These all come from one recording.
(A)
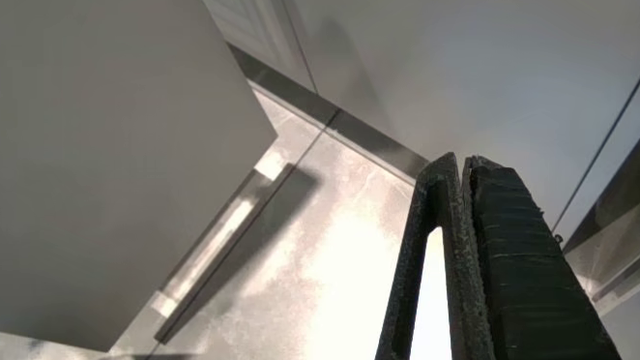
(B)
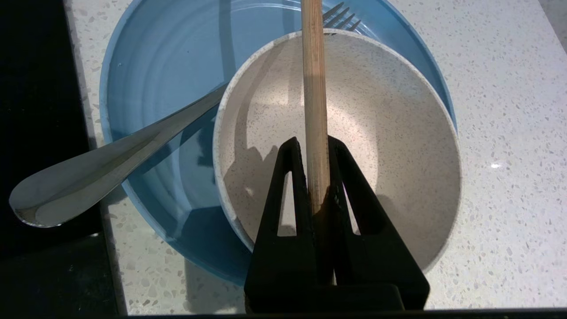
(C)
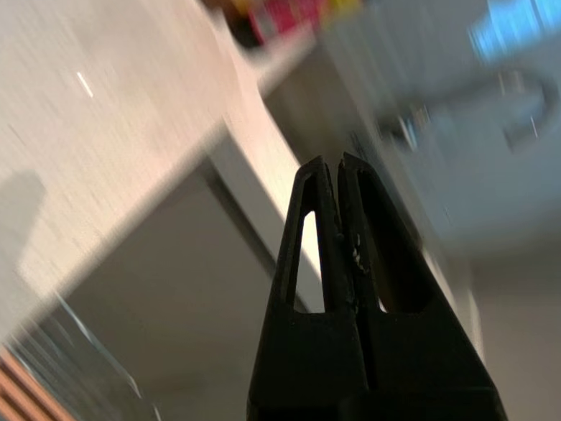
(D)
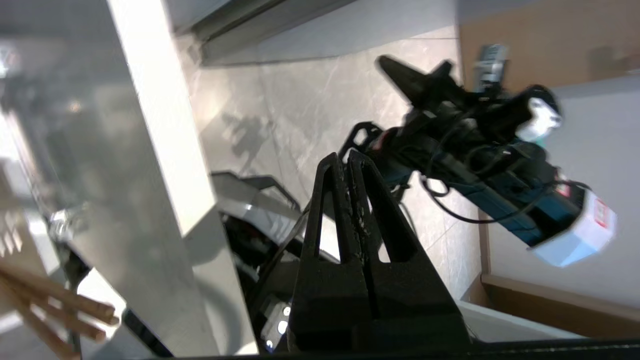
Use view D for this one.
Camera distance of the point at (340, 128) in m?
about 1.37 metres

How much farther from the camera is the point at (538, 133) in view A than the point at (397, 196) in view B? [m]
0.33 metres

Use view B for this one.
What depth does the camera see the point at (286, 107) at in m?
about 0.17 metres

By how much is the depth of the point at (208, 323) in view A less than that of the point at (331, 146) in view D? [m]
0.55 metres

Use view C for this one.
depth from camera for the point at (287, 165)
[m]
about 0.55 metres

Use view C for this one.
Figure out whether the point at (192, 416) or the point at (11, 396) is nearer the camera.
the point at (11, 396)

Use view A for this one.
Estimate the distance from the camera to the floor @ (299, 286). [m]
about 0.79 metres

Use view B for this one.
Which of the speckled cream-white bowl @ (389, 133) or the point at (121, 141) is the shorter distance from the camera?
the point at (121, 141)

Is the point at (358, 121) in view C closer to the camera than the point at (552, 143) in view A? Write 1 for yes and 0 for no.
0

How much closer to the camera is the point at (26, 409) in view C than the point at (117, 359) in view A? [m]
0.32 metres

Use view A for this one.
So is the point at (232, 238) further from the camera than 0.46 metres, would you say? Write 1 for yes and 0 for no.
1

